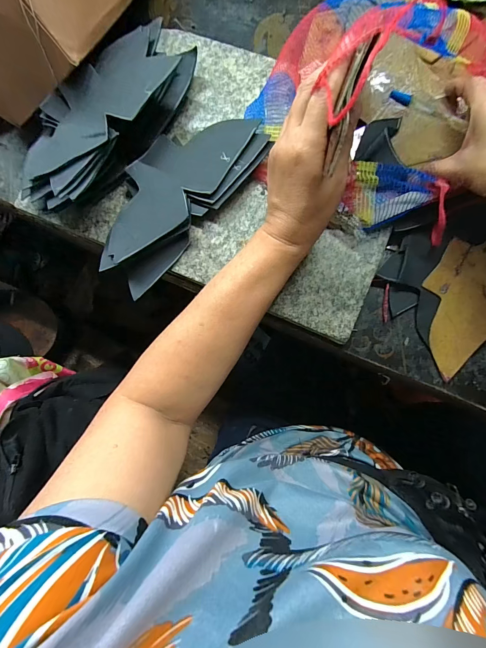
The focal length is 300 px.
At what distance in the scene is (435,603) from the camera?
0.188 metres

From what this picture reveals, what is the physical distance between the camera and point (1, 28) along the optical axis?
0.275 m

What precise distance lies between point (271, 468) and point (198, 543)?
124mm

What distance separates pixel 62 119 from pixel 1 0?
3.45 inches

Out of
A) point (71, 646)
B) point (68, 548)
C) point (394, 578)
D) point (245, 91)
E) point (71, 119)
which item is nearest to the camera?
point (71, 646)

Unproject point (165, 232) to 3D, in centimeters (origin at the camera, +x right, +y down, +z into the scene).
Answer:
(-8.0, -9.4, 31.2)

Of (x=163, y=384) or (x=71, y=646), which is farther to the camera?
(x=163, y=384)

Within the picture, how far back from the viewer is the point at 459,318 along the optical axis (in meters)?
0.309

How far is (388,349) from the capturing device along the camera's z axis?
31.8 centimetres

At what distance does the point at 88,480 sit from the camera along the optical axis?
0.200 metres

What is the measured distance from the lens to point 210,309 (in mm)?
278

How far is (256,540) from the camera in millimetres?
224

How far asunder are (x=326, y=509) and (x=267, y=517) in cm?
6.3

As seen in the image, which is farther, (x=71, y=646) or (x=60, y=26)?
(x=60, y=26)

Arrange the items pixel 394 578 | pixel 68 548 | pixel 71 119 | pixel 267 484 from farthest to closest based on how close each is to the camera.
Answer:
pixel 71 119 > pixel 267 484 > pixel 394 578 > pixel 68 548

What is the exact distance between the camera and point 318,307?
312 mm

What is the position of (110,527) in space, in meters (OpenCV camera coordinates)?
(-0.079, 0.121, 0.180)

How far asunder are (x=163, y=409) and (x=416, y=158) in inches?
13.83

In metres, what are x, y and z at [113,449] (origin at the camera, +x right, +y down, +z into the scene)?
(-0.095, 0.092, 0.223)

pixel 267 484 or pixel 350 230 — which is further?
pixel 350 230

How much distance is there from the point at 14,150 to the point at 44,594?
46.2 centimetres

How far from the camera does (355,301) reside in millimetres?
310

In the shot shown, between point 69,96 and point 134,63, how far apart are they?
72 millimetres
